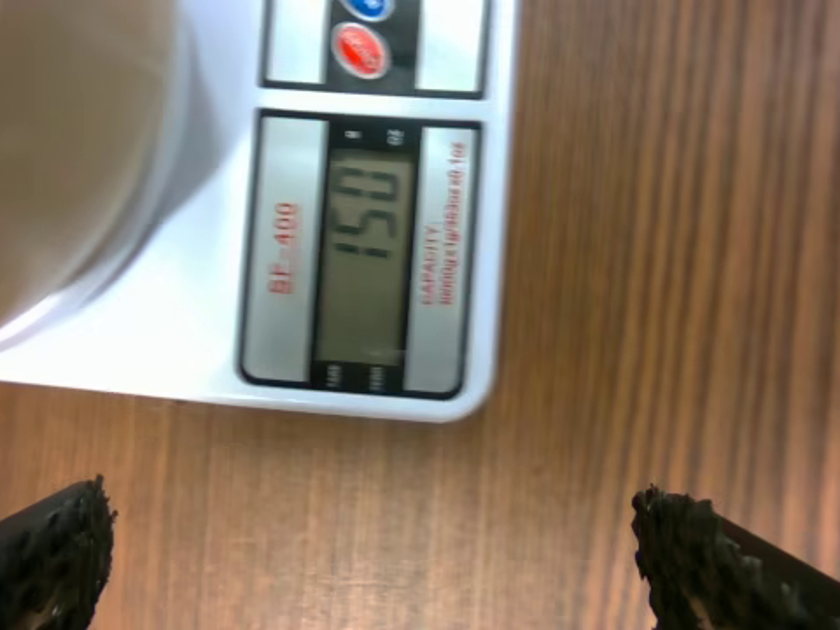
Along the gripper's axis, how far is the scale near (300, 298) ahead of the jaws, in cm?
about 5.6 cm
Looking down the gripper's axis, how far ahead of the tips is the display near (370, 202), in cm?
about 6.6 cm
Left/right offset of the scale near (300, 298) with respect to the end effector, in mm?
left 21 mm
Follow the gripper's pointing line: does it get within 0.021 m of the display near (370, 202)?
no
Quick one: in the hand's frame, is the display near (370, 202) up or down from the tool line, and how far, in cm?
up 3.6 cm
